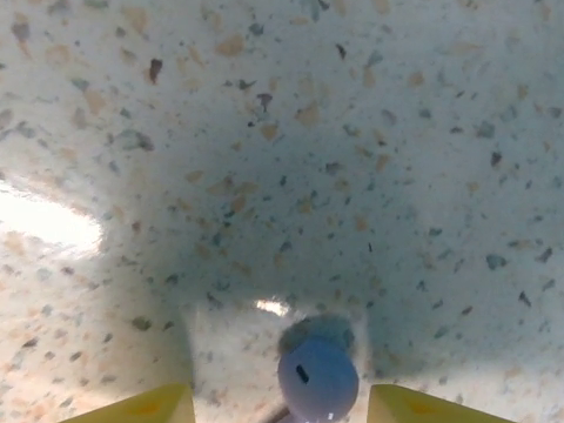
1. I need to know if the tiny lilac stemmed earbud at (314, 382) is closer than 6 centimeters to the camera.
no
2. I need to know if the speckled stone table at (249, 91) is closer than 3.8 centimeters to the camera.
no
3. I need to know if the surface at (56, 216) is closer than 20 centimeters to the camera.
yes
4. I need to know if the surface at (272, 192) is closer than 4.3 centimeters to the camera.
no
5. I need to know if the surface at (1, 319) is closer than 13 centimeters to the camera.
yes
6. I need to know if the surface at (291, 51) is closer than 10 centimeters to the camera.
yes
